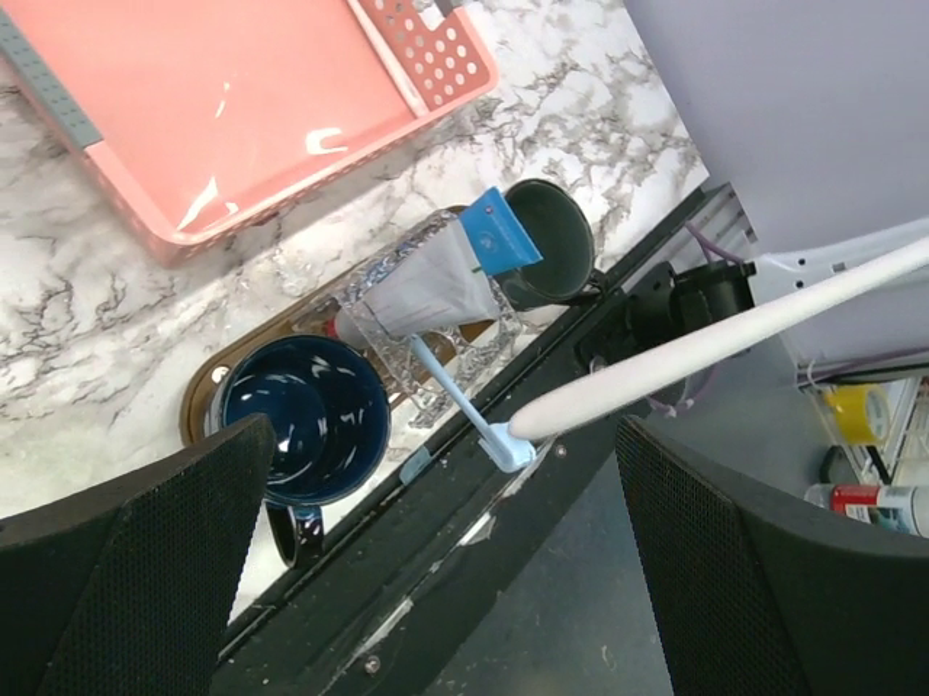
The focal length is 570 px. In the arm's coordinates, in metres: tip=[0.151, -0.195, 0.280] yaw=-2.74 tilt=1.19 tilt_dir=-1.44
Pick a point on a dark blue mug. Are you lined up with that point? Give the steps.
Dark blue mug: pixel (321, 395)
Where the gripper would land if lowered straight down: (222, 463)
Error right in the image ≈ 0.042 m
Error up in the image ≈ 0.041 m
Image right, in the arm's axes = (cos(yaw), sin(yaw)) = (cos(-2.74), sin(-2.74)) = (-0.920, -0.391)
Image up, in the arm's axes = (-sin(yaw), cos(yaw)) = (0.391, -0.920)
Move = error right × image right + error up × image up = 0.042 × (-0.920, -0.391) + 0.041 × (0.391, -0.920) = (-0.023, -0.054) m
New position = tip + move = (0.151, -0.195) + (-0.023, -0.054) = (0.128, -0.249) m
Length of the move = √((-0.023)² + (-0.054)²) = 0.059 m
Lined up (within 0.02 m)? 0.059 ≥ 0.02, so no
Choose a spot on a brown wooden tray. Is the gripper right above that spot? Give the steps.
Brown wooden tray: pixel (301, 318)
Where the gripper would land if lowered straight down: (222, 463)
Error right in the image ≈ 0.029 m
Error up in the image ≈ 0.091 m
Image right, in the arm's axes = (cos(yaw), sin(yaw)) = (cos(-2.74), sin(-2.74)) = (-0.920, -0.391)
Image up, in the arm's axes = (-sin(yaw), cos(yaw)) = (0.391, -0.920)
Move = error right × image right + error up × image up = 0.029 × (-0.920, -0.391) + 0.091 × (0.391, -0.920) = (0.009, -0.095) m
New position = tip + move = (0.151, -0.195) + (0.009, -0.095) = (0.160, -0.290) m
Length of the move = √(0.009² + (-0.095)²) = 0.095 m
Lined up (within 0.02 m)? 0.095 ≥ 0.02, so no
